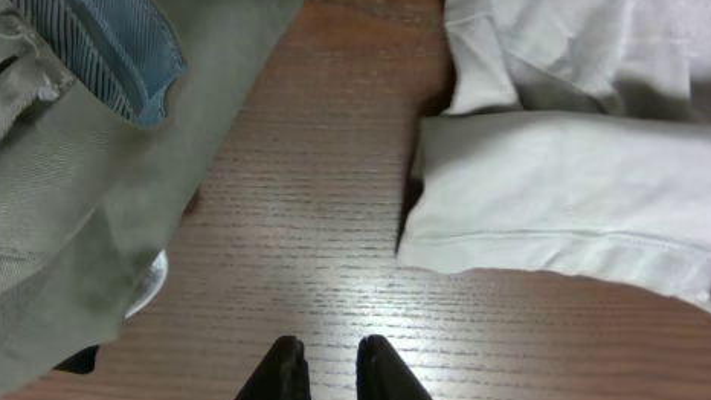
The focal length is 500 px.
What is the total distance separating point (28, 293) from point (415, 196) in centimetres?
14.6

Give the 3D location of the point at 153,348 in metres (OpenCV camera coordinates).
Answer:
(-0.099, 0.073, 0.240)

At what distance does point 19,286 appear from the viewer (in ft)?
0.371

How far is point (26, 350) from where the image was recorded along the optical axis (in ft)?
0.504

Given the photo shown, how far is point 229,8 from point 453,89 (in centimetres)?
9.4

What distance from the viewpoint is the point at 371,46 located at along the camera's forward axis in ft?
0.641

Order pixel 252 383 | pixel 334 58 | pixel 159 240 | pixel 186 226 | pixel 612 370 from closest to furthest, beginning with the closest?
pixel 252 383
pixel 159 240
pixel 334 58
pixel 186 226
pixel 612 370

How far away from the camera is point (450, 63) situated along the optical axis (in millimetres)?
198

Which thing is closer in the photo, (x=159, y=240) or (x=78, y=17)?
(x=78, y=17)

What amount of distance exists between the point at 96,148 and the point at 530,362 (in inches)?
8.66

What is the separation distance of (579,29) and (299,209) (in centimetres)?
13.4

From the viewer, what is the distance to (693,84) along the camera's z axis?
0.657 feet

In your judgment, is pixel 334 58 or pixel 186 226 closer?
pixel 334 58

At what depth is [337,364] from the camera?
24.2 cm

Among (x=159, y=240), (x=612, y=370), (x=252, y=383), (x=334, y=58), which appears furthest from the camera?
(x=612, y=370)

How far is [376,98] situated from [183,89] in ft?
0.261

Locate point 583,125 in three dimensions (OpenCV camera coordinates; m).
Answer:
(0.092, -0.030, 0.204)

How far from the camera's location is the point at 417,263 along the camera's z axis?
0.225m

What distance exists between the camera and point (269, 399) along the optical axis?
0.068 m

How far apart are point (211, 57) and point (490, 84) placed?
0.356ft

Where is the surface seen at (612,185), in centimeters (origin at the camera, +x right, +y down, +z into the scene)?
(10.7, -0.6, 21.1)

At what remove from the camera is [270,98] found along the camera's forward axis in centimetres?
20.2

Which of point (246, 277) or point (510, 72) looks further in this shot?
point (246, 277)
